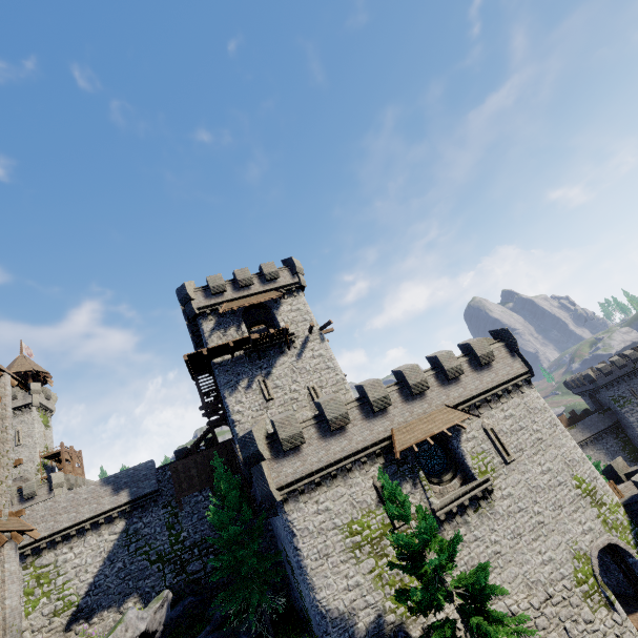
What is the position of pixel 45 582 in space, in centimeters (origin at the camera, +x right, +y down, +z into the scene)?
(-2018, 1949, 2402)

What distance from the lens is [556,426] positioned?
2314 cm

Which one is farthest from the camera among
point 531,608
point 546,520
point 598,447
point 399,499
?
point 598,447

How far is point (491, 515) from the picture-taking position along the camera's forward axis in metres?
19.4

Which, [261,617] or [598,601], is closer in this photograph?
[598,601]

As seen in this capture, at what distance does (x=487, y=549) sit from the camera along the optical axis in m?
18.5

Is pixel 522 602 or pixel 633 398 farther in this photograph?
pixel 633 398

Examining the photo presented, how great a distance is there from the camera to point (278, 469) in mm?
18334

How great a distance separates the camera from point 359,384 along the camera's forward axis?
2189 centimetres

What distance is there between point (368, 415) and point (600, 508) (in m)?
15.2

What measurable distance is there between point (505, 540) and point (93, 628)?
28.4 metres

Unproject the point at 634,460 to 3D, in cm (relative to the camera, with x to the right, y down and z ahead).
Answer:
(5353, 2422, 5792)

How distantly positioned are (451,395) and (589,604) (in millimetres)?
12395

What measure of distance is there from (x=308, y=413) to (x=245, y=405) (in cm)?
492

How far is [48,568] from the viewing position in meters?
24.5

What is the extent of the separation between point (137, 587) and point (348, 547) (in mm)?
18992

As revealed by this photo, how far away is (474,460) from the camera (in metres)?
20.9

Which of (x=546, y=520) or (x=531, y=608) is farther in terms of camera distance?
(x=546, y=520)

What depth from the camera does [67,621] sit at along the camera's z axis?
75.7 feet

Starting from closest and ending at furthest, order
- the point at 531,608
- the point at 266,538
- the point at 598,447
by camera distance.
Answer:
the point at 531,608, the point at 266,538, the point at 598,447

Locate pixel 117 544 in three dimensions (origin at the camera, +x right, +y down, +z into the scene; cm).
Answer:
(-1596, 1787, 2588)

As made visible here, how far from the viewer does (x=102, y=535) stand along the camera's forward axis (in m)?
26.0

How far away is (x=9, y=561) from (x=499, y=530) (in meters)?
25.5
